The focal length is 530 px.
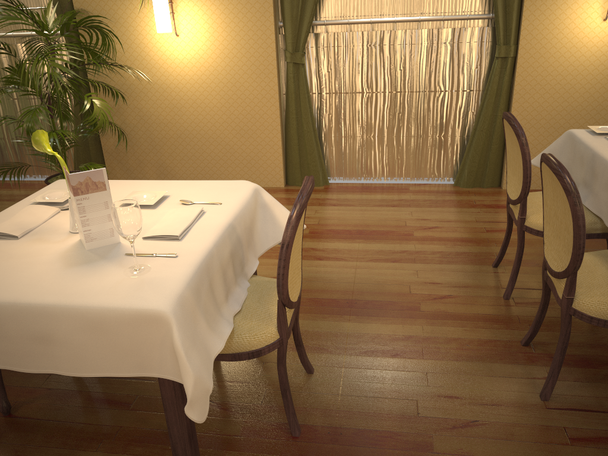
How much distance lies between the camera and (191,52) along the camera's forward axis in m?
4.28

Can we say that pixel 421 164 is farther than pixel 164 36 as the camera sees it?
Yes

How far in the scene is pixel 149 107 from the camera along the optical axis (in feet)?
14.9

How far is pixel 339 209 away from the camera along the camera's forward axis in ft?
13.4

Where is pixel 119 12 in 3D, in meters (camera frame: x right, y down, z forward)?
(-1.49, -1.74, 4.24)

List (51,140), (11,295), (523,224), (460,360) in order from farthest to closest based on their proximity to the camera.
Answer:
1. (51,140)
2. (523,224)
3. (460,360)
4. (11,295)

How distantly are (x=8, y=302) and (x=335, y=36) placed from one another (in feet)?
11.3

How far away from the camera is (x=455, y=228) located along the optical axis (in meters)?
3.68

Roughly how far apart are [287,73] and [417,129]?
3.87ft

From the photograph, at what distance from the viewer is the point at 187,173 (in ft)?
15.5

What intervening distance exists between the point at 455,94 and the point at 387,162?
79 centimetres

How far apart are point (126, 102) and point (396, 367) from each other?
10.5 ft

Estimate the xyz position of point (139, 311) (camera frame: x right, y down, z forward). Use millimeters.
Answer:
(-456, 232, 1463)

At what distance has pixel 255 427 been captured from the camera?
6.72ft

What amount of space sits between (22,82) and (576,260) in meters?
3.71

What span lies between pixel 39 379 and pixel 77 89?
2.70 meters

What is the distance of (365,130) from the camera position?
450cm

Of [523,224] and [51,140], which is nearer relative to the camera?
[523,224]

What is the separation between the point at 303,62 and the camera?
421 centimetres

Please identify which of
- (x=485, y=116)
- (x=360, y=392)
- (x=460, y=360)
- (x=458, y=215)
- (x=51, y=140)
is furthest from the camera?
(x=485, y=116)

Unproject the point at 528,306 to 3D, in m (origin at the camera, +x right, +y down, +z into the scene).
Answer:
(1.16, 0.41, 2.74)

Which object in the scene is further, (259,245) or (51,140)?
(51,140)

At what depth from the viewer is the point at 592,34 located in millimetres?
3800
